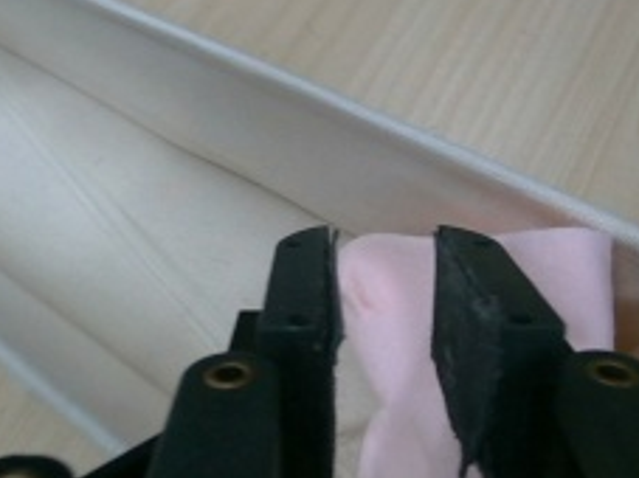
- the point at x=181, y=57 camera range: 19 centimeters
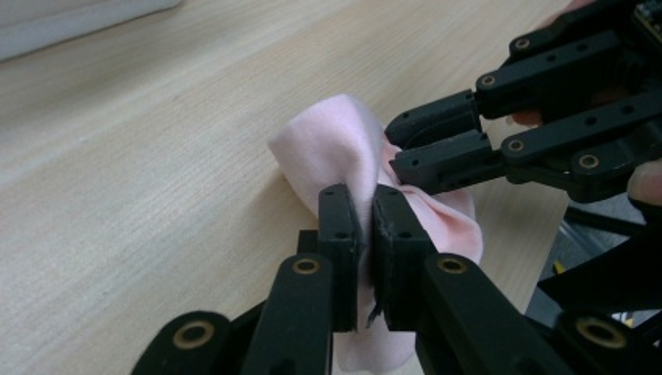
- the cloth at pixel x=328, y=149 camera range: 10 centimeters
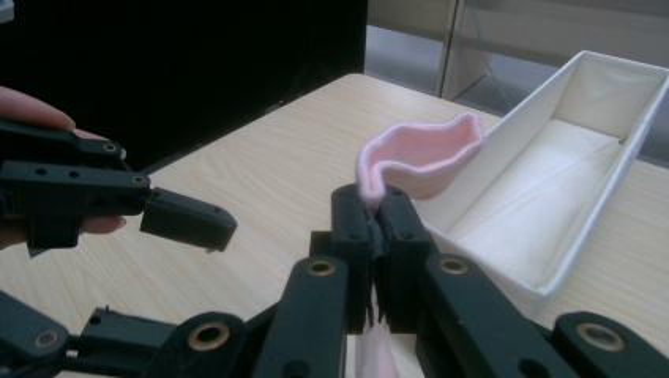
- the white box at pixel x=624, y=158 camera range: 27 centimeters
